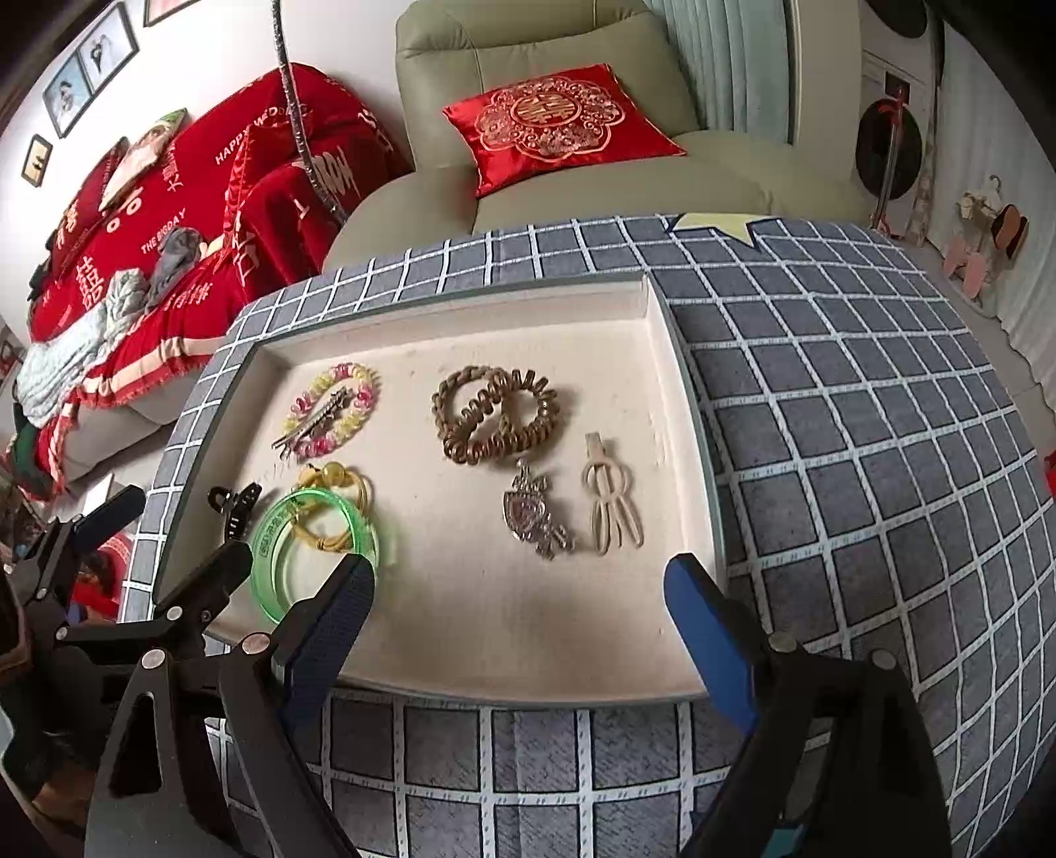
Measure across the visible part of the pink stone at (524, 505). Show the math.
Physical span: about 1.7 cm
Edges: (523, 492), (528, 531)
Span in pixels = sqrt((528 - 523)^2 + (531 - 492)^2) = 39 px
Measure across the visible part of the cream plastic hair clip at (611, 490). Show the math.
Physical span: about 1.9 cm
Edges: (589, 495), (630, 487)
Span in pixels = sqrt((630 - 589)^2 + (495 - 487)^2) = 42 px
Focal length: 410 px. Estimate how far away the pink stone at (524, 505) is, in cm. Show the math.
Depth = focal length * physical span / span in pixels = 410 * 1.7 / 39 = 17.9 cm
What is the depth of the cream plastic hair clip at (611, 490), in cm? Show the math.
Depth = focal length * physical span / span in pixels = 410 * 1.9 / 42 = 18.5 cm
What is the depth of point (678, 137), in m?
0.68
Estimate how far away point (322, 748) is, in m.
0.14
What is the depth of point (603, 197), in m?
0.52
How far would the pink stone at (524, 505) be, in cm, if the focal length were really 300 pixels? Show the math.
Depth = focal length * physical span / span in pixels = 300 * 1.7 / 39 = 13.1 cm
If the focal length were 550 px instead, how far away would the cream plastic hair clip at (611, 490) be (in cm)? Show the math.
Depth = focal length * physical span / span in pixels = 550 * 1.9 / 42 = 24.9 cm
